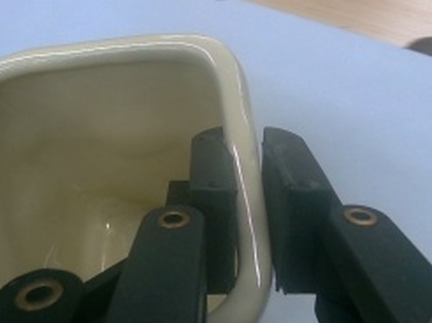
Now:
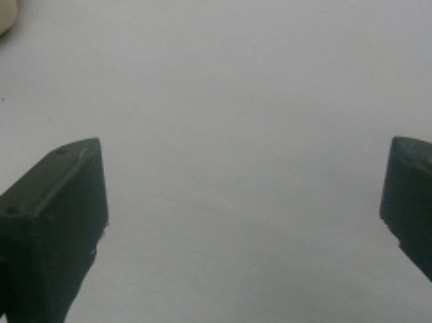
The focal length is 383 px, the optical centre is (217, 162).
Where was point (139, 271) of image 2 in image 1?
out of view
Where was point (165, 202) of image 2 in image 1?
out of view
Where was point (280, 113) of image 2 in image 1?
out of view
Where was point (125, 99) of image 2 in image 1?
out of view
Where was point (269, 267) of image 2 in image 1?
out of view
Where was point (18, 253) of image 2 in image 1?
on the gripper
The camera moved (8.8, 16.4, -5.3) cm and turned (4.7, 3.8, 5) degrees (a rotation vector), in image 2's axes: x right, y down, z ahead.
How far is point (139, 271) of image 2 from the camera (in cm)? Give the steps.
Same point in image 1: out of view, so can't triangulate
Estimated depth ≈ 14.6 cm
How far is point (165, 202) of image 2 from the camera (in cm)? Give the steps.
Same point in image 1: out of view, so can't triangulate
Estimated depth ≈ 16.1 cm
